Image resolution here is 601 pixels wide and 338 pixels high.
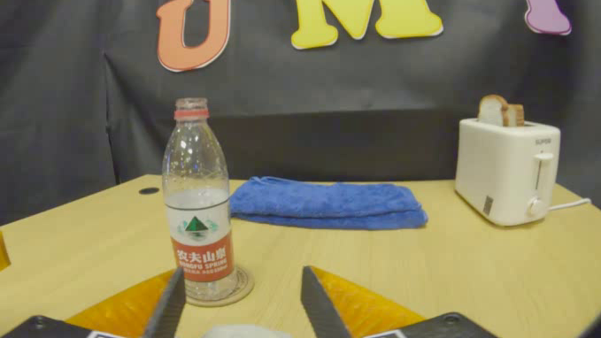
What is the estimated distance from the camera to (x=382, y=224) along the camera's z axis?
425 mm

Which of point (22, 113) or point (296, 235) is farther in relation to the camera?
point (22, 113)

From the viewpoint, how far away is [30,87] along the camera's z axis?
58.7cm

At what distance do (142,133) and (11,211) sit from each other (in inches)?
24.01

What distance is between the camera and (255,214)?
1.625 ft

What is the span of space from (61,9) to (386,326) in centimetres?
127.2

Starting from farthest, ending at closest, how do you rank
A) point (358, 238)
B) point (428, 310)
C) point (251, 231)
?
point (251, 231)
point (358, 238)
point (428, 310)

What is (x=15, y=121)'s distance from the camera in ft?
1.860

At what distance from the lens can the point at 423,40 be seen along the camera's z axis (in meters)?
0.501

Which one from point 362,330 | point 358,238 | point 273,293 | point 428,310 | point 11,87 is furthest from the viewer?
point 11,87

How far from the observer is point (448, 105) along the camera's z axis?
1.713ft

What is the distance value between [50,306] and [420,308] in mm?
390

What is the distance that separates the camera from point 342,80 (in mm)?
587

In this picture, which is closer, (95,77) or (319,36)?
(319,36)

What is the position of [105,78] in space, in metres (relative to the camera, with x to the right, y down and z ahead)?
(-0.687, -0.366, 0.800)

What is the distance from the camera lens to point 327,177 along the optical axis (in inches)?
26.31

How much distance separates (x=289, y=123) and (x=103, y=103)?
2.298 ft

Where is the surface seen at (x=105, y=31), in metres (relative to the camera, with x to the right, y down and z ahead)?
(-0.724, -0.599, 0.783)

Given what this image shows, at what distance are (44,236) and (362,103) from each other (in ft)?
2.306

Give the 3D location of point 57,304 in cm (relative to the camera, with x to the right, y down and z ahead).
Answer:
(-25.3, 18.5, 19.4)

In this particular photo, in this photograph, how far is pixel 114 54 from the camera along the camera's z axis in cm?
76.6

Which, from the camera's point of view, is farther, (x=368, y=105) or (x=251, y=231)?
(x=368, y=105)

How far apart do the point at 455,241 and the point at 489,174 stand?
5.02 inches
